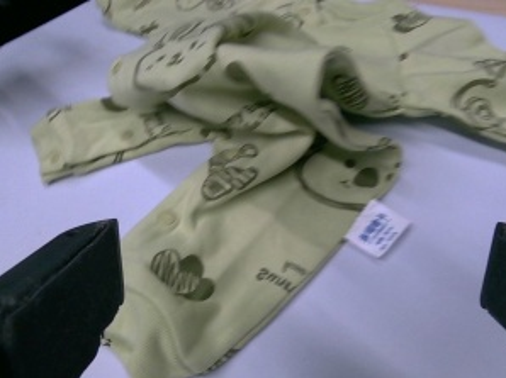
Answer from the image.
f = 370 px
Q: To grasp the small white label seen at (377, 227), what opening width is needed? Use metres.
A: 0.019
